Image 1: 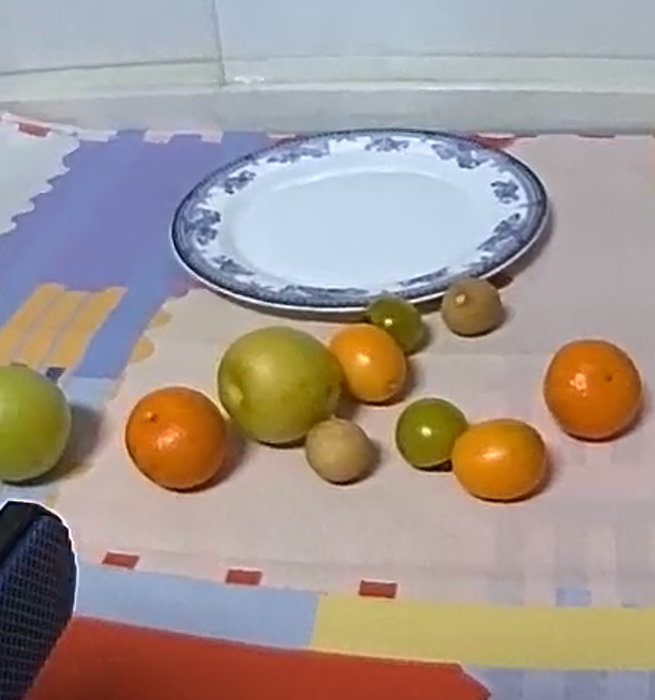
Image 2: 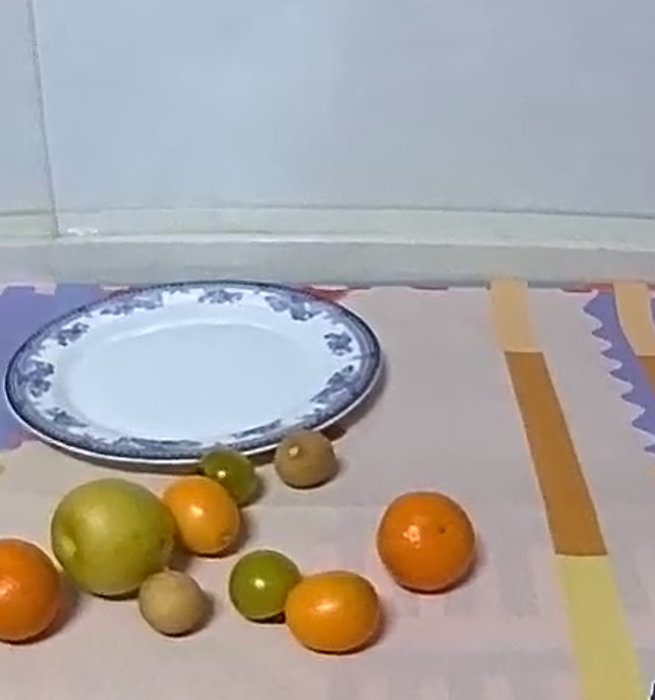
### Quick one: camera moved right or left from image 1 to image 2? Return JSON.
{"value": "right"}

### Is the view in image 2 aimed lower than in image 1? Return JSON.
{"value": "no"}

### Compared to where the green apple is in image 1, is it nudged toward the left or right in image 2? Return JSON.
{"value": "left"}

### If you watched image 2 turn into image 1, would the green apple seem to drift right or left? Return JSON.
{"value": "right"}

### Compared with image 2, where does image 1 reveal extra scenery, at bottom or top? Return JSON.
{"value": "bottom"}

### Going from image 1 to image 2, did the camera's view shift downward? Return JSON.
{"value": "no"}

